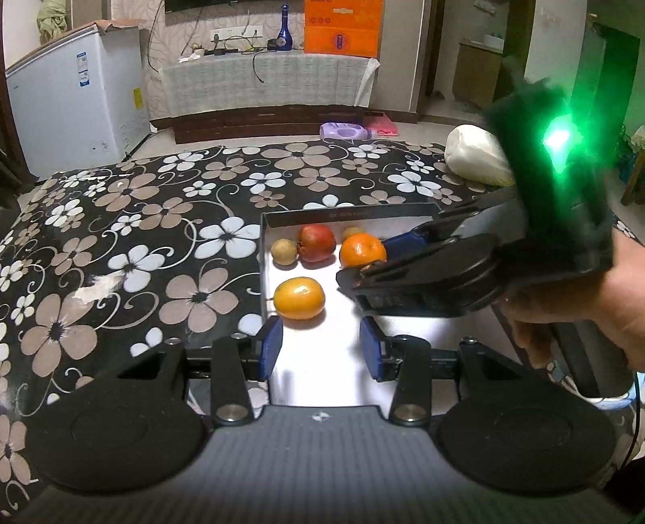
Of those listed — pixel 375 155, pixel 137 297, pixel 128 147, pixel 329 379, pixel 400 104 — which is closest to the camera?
pixel 329 379

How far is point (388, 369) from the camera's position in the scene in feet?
0.339

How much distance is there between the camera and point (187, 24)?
138.4 cm

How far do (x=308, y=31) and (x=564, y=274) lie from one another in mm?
1702

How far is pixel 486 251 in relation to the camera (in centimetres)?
10.8

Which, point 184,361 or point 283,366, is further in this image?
point 283,366

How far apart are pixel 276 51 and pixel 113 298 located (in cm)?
172.6

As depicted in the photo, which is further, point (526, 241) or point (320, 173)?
point (320, 173)

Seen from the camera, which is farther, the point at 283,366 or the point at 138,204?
the point at 138,204

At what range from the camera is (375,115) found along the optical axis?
6.365ft

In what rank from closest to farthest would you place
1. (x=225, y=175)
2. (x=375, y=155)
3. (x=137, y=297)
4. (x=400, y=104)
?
1. (x=137, y=297)
2. (x=225, y=175)
3. (x=375, y=155)
4. (x=400, y=104)

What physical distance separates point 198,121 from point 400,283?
1.774 m

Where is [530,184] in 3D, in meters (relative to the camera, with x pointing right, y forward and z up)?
(0.065, 0.076, 0.021)

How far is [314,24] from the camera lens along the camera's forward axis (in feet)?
4.117

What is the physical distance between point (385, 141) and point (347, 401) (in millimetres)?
462

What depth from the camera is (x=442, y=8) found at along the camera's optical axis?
2226mm

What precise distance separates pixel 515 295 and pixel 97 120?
6.008ft

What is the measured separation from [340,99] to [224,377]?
5.719 feet

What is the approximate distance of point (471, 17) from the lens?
2.273 metres

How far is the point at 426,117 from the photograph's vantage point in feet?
7.295

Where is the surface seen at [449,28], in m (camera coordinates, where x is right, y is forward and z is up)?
(1.418, 2.426, 2.504)

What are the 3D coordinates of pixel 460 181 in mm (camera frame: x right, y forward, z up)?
(216, 424, 112)

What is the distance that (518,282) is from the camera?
9.9 centimetres
